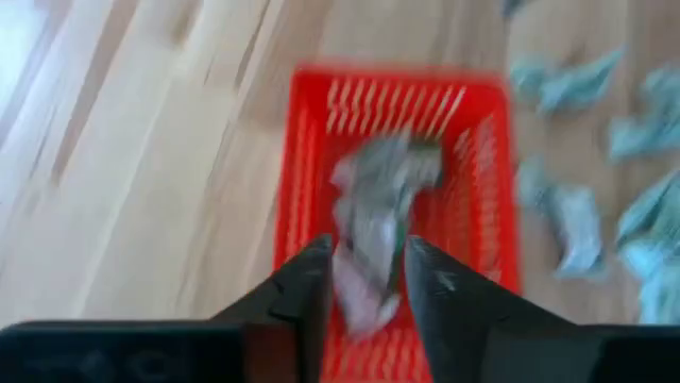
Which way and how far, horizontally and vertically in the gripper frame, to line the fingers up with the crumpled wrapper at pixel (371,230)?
right 0.3 inches, then down 1.3 inches

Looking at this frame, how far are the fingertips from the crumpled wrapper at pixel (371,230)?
3.7 inches

